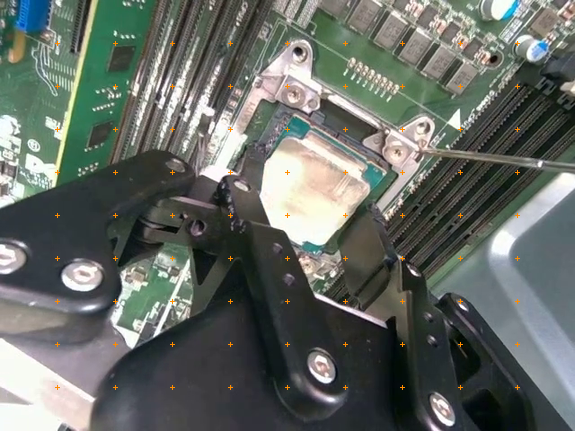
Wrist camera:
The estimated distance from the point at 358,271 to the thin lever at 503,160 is 6.0cm.
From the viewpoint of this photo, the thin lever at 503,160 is 10.4cm away.
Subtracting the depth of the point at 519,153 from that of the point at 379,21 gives -2.5cm.
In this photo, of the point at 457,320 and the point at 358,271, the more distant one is the point at 358,271.
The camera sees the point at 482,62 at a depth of 12.5cm.
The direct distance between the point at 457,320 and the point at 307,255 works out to 7.9cm.
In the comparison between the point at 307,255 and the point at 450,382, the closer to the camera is the point at 450,382.
